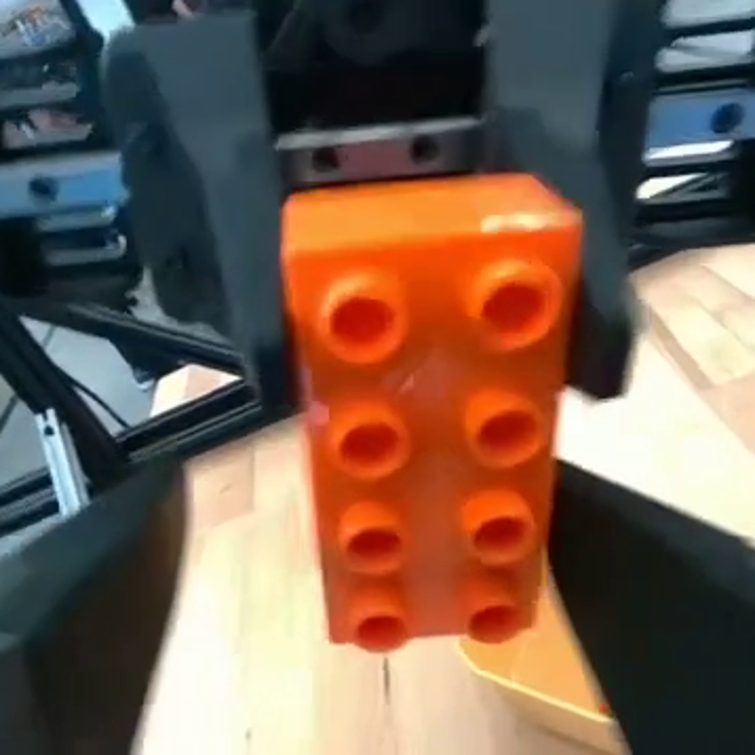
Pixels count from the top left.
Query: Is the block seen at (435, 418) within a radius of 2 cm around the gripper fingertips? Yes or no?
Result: No.
